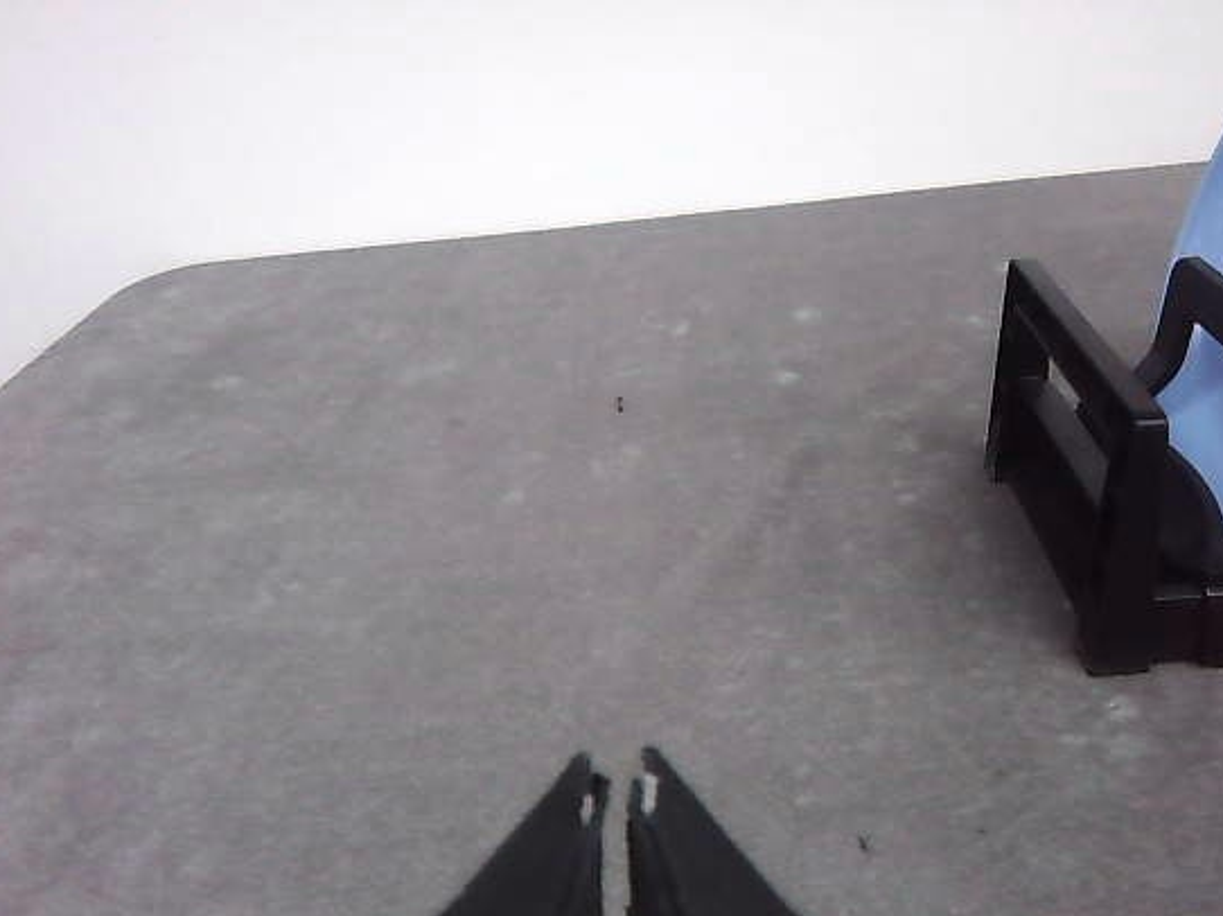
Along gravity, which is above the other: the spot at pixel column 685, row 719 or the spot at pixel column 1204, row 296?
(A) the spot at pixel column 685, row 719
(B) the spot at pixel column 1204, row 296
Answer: (B) the spot at pixel column 1204, row 296
